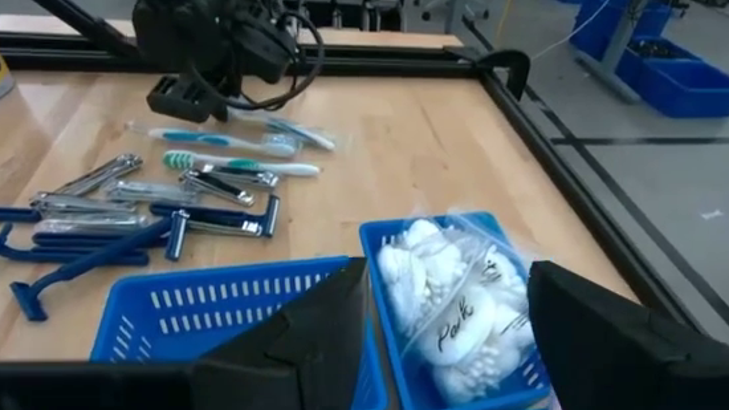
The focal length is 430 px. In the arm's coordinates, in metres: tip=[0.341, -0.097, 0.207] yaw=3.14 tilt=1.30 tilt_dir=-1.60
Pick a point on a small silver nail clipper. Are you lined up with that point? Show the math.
Small silver nail clipper: at (196, 179)
Where the gripper would land if lowered vertically: below the picture
Offset right in the picture ≈ -0.192 m
Offset up in the picture ≈ 0.266 m
Picture right, in the arm's axes = (cos(yaw), sin(yaw)) = (cos(3.14), sin(3.14)) = (-1.000, 0.002)
Picture up, in the arm's axes = (-sin(yaw), cos(yaw)) = (-0.002, -1.000)
Move = offset right * picture right + offset up * picture up = -0.192 * (-1.000, 0.002) + 0.266 * (-0.002, -1.000) = (0.191, -0.266) m
New position = tip + move = (0.341, -0.097) + (0.191, -0.266) = (0.532, -0.363) m
Length of the move = sqrt(0.191^2 + (-0.266)^2) = 0.327 m
Lined up (within 0.02 m)? 0.327 >= 0.02, so no
